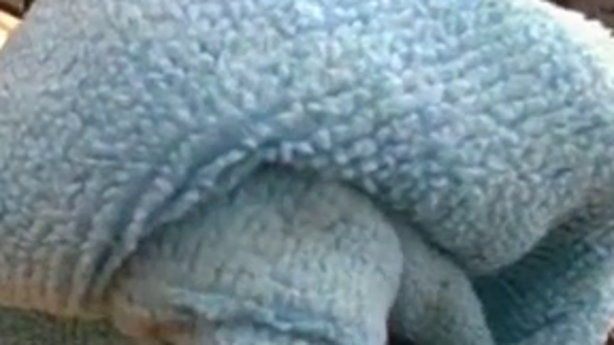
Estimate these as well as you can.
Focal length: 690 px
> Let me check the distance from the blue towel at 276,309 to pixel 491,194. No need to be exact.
around 26 mm
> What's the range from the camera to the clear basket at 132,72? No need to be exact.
There isn't a clear basket in this view.
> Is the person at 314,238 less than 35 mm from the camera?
This image doesn't seem to have a person in it.
